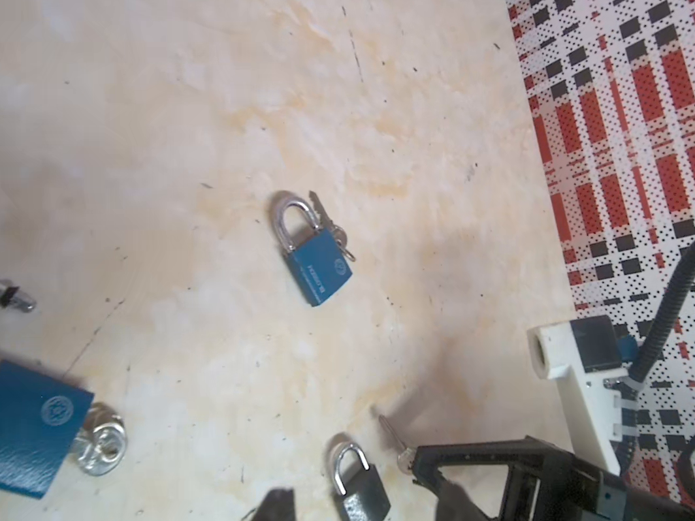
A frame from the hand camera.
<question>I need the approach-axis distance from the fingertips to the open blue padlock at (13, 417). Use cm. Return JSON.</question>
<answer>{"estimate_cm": 6}</answer>
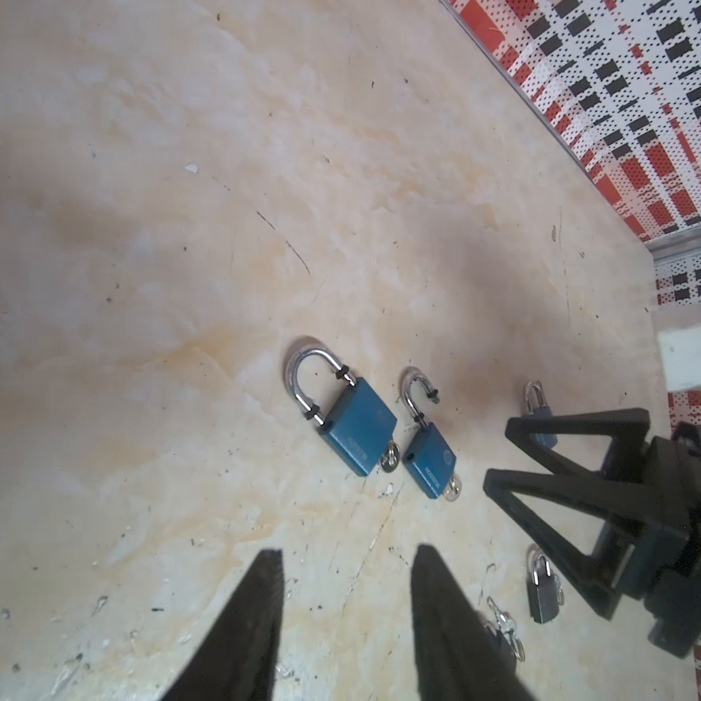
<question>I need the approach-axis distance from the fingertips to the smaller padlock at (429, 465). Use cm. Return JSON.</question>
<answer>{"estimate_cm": 15}</answer>
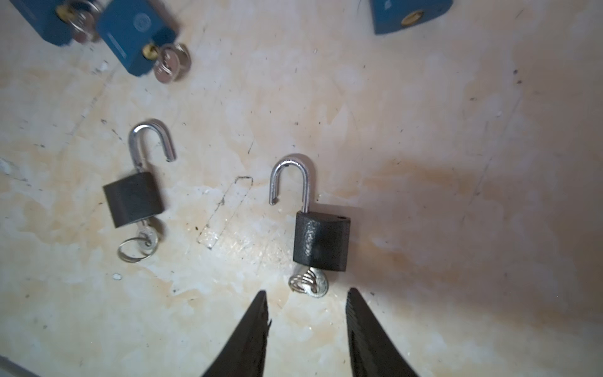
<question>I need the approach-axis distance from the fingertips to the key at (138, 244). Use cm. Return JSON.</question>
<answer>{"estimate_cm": 5}</answer>
